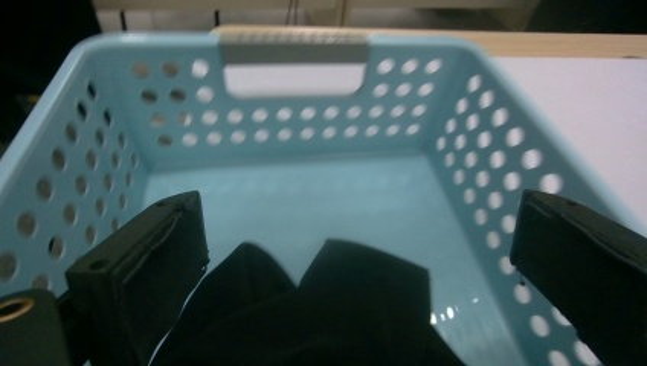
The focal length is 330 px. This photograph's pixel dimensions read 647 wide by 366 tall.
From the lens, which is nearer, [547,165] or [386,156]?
[547,165]

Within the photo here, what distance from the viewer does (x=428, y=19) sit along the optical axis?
6.235ft

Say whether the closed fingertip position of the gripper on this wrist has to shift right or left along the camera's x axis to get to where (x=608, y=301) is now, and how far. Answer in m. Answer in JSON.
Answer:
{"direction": "right", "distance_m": 0.048}

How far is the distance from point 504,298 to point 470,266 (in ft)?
0.081

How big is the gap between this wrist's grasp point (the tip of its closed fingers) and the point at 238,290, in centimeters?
8.6

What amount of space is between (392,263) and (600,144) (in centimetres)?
23.3

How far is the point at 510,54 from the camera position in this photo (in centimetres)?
41.0

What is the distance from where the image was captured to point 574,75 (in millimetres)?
349

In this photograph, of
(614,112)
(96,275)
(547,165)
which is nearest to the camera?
(96,275)

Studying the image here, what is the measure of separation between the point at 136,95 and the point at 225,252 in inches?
3.79

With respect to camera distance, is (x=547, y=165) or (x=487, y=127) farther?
(x=487, y=127)

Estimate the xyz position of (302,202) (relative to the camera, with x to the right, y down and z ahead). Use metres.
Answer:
(-0.013, 0.012, 0.207)

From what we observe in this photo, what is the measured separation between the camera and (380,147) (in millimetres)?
234

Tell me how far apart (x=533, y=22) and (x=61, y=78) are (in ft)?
5.539

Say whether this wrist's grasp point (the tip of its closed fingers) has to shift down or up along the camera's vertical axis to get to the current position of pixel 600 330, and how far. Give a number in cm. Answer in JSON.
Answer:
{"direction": "down", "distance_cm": 2.3}

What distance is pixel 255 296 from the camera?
163 mm

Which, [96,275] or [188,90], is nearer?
[96,275]

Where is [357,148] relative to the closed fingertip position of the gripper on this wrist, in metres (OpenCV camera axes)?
(0.014, -0.032, 0.119)

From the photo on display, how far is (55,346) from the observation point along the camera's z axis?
0.156 feet

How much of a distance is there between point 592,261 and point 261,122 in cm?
17.3

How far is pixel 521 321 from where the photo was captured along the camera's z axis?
162mm

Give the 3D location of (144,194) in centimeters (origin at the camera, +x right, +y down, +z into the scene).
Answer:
(-10.8, 0.7, 19.8)

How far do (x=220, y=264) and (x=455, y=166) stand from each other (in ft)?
0.496

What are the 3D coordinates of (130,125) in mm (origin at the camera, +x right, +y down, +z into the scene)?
(-109, -32, 186)

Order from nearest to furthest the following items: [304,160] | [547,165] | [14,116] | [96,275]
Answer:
1. [96,275]
2. [547,165]
3. [304,160]
4. [14,116]

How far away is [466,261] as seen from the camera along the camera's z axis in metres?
0.194

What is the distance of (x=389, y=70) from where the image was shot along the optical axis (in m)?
0.193
